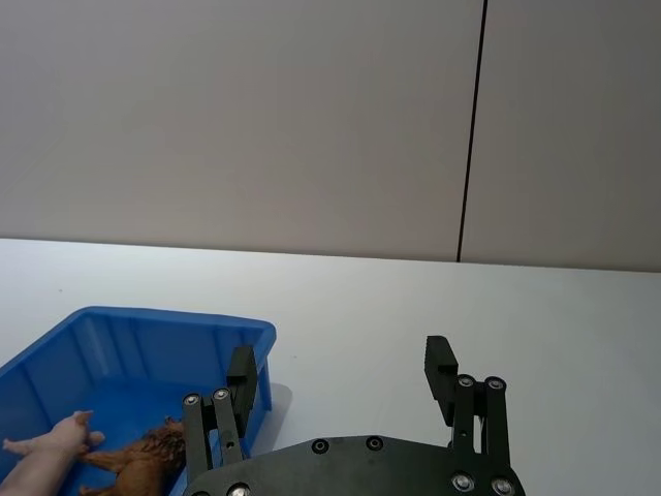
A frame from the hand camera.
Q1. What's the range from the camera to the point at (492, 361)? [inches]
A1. 14.8 in

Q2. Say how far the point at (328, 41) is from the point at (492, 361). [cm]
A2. 39.1 cm

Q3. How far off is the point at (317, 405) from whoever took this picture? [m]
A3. 0.337 m

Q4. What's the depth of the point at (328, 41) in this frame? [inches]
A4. 18.7 in

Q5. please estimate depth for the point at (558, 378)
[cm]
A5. 35.3 cm

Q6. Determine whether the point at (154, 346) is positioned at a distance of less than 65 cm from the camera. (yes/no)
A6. yes

